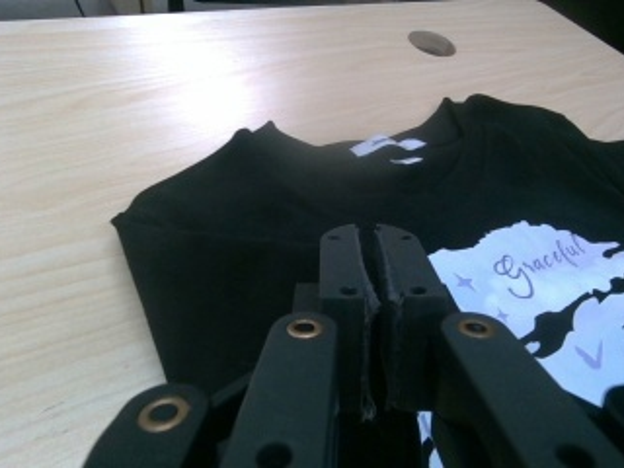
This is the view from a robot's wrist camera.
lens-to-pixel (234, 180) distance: 24.1 cm.
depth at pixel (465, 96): 36.3 cm.
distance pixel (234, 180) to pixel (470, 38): 33.9 cm.
